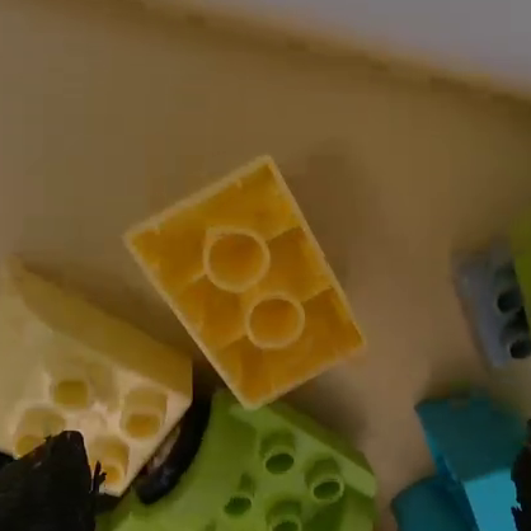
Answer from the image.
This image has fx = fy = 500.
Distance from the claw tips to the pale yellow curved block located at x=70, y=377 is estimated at 5 centimeters.
